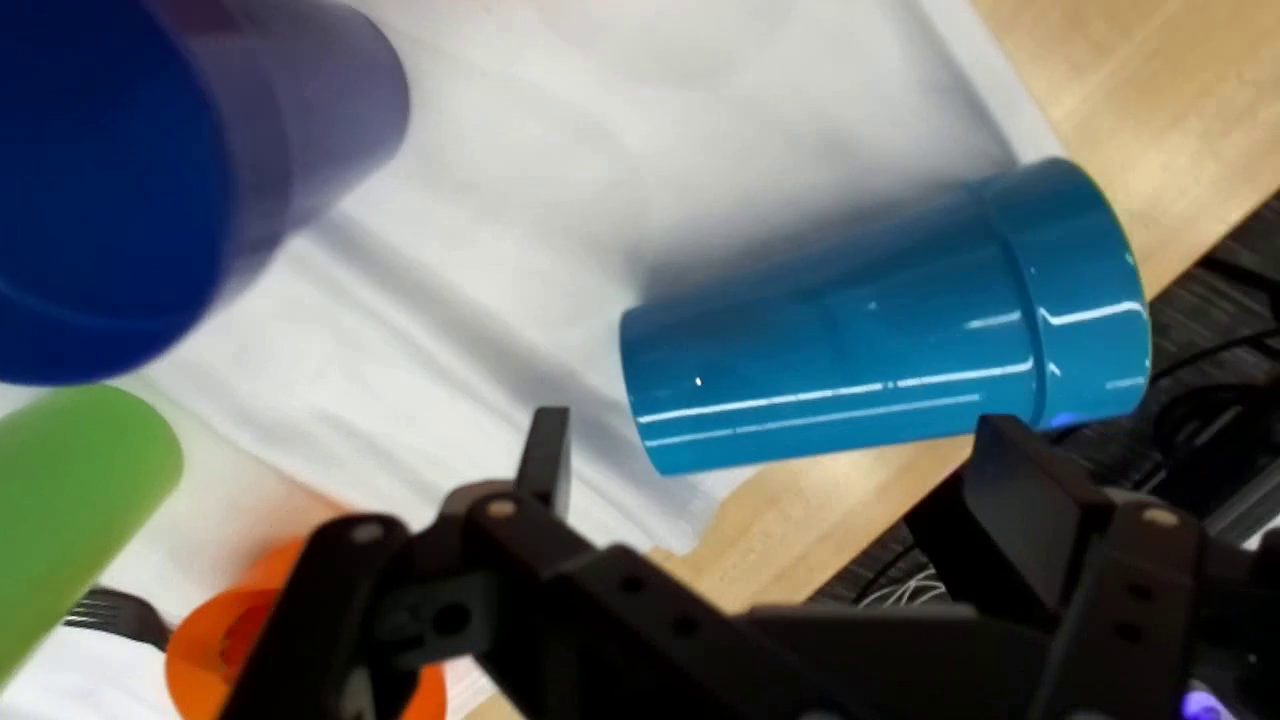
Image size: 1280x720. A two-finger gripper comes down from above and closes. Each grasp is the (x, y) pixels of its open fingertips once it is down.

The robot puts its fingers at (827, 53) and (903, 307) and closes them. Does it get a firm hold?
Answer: No

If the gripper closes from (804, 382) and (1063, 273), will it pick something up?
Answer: No

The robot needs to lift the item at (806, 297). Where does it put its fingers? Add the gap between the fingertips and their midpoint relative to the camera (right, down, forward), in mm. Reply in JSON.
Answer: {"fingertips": [[841, 229], [907, 446]], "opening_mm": 86, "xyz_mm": [80, -5, 248]}

